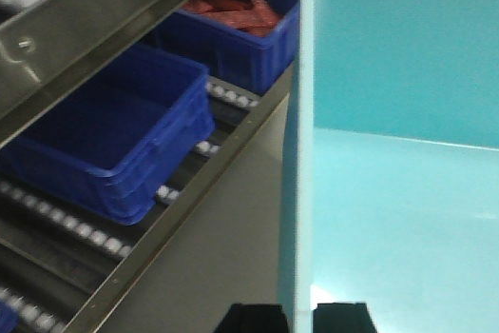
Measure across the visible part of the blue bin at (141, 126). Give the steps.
Actual span ≈ 36.0 cm
Endpoints: (57, 195), (207, 73)
Span in the image = √((207 − 57)² + (195 − 73)²) = 193 px
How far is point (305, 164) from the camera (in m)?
0.11
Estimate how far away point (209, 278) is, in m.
1.13
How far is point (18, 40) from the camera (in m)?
0.42
